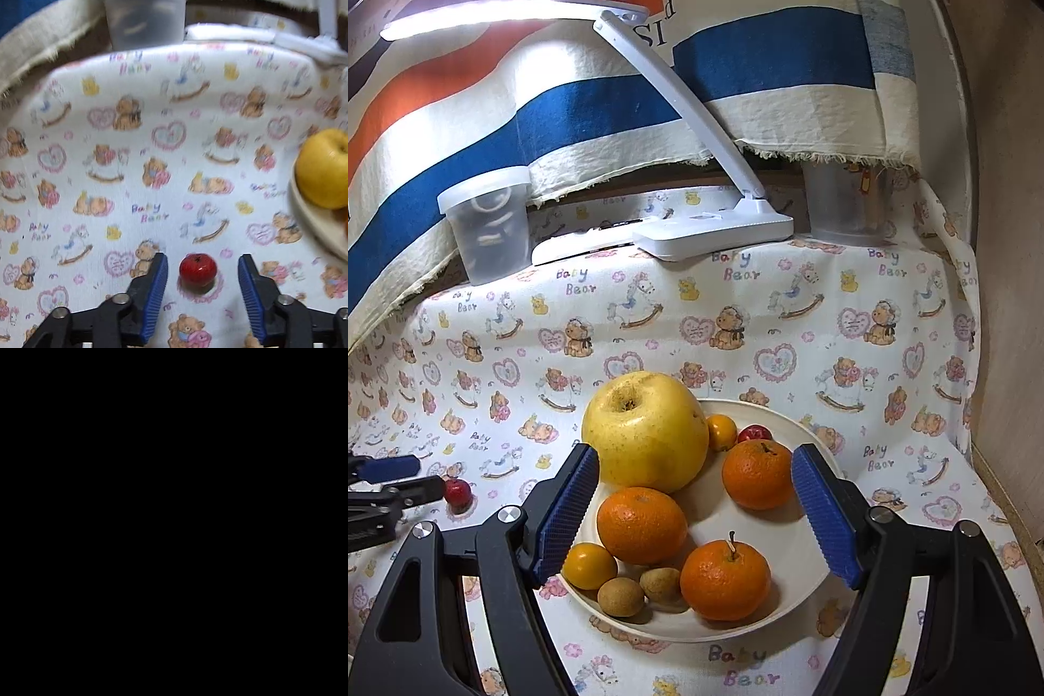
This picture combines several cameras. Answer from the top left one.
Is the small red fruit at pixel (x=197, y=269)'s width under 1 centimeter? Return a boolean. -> False
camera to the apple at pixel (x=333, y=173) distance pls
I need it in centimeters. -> 16.5 centimeters.
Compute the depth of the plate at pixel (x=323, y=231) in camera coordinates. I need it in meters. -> 0.163 meters.
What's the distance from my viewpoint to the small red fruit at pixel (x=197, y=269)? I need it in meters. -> 0.145 meters.
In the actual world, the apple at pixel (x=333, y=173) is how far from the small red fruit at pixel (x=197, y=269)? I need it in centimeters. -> 14.6 centimeters.
